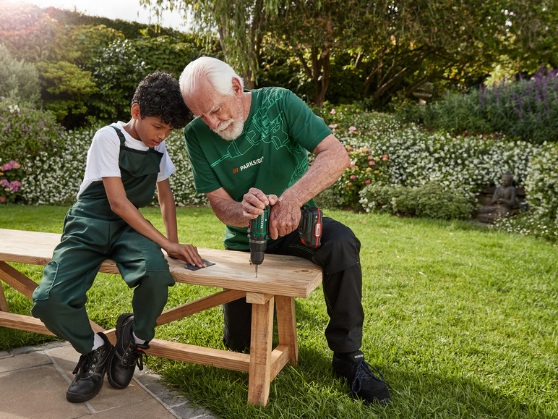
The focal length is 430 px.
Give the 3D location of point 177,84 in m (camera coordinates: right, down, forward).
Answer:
(-0.58, -0.71, 2.46)

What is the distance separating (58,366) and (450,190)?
645 cm

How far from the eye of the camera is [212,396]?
2.12 metres

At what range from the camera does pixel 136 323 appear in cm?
216

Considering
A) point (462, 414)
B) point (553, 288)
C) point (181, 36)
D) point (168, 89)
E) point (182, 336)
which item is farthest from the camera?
point (181, 36)

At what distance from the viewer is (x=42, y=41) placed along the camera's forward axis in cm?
1016

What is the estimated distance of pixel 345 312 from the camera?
7.00 feet

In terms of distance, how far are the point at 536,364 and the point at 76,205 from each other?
2.76 metres

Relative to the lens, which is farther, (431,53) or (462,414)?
(431,53)

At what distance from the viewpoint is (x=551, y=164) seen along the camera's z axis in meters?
5.90

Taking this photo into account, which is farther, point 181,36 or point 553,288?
point 181,36

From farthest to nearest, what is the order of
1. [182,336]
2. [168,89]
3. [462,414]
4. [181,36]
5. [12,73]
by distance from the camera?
[181,36]
[12,73]
[182,336]
[168,89]
[462,414]

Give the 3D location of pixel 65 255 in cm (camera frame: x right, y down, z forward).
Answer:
(-107, 23, 216)

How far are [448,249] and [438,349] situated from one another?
8.47 ft

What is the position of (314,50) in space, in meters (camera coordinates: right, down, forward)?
(0.99, -4.38, 11.91)

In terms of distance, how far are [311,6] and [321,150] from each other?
29.9ft

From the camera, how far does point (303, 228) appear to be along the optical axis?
209cm

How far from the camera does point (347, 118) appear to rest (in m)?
10.1

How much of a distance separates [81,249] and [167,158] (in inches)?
29.9

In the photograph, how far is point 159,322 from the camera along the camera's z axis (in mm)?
2508

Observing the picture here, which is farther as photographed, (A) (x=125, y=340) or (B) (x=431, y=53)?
(B) (x=431, y=53)

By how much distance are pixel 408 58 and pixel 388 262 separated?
10827mm

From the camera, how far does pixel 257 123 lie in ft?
7.95
